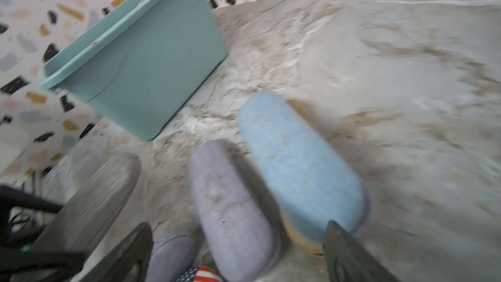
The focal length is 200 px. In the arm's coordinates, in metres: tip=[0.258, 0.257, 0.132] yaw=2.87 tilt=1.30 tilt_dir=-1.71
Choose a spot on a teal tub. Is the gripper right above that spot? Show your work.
Teal tub: pixel (139, 62)
Going straight down, the gripper lands at: (295, 279)
Offset right in the picture ≈ -0.172 m
Offset up in the picture ≈ 0.254 m
Picture right, in the arm's axes = (cos(yaw), sin(yaw)) = (cos(2.87), sin(2.87)) = (-0.963, 0.268)
Picture up, in the arm's axes = (-sin(yaw), cos(yaw)) = (-0.268, -0.963)
Move = offset right × picture right + offset up × picture up = -0.172 × (-0.963, 0.268) + 0.254 × (-0.268, -0.963) = (0.098, -0.291) m
Target = tip + move = (0.258, 0.257) + (0.098, -0.291) = (0.356, -0.034) m
Distance to move = √(0.098² + (-0.291)²) = 0.307 m
Lined up (within 0.02 m)? 0.307 ≥ 0.02, so no
